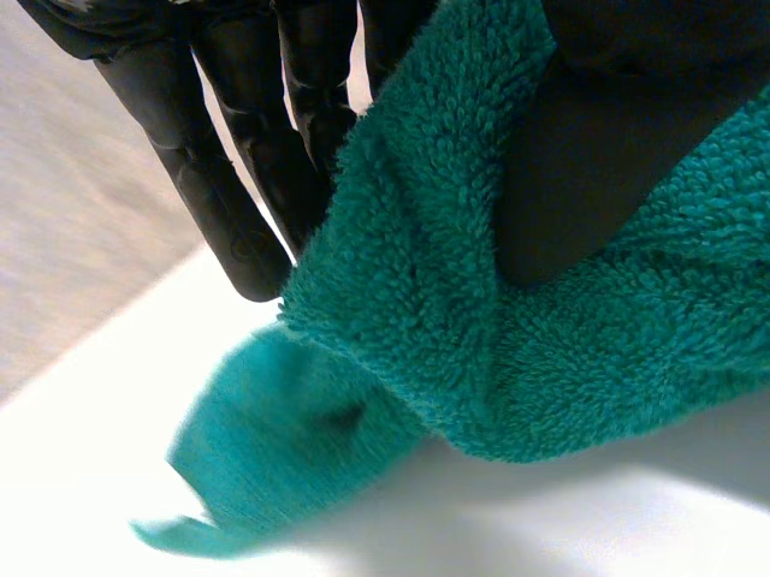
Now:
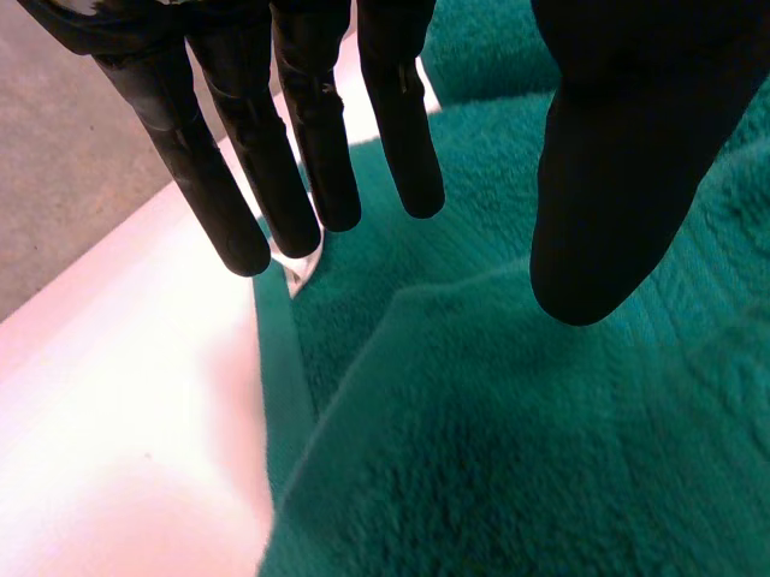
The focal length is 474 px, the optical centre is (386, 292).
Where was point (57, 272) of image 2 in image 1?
[7, 398]
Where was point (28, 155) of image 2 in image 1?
out of view
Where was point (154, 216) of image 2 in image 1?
[101, 349]
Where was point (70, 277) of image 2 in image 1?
[14, 408]
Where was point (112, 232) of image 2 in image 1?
[64, 360]
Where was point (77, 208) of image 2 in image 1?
[33, 337]
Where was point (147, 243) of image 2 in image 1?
[85, 382]
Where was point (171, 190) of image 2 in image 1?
[125, 318]
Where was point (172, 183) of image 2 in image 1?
[129, 309]
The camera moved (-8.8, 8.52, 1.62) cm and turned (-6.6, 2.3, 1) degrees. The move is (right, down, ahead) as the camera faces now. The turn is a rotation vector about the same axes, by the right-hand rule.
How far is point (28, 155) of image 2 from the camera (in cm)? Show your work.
Match in image 1: out of view, so can't triangulate
Depth ≈ 45.0 cm
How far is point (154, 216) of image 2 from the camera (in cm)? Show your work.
Match in image 1: (101, 349)
Lens distortion: small
With the camera's turn undone = (101, 349) rotated by (6.6, -2.3, -1) degrees = (77, 300)
Disparity in y = 300 − 216 = 84 px
Pixels from centre = 300 − 292 = 8 px
Depth = (focal length × move down − pixels from centre × move ahead) ÷ disparity = (474 × 8.52 − 8 × 1.62) ÷ 84 = (4038.48 − 12.96) ÷ 84 = 4025.52 ÷ 84 = 47.9 cm
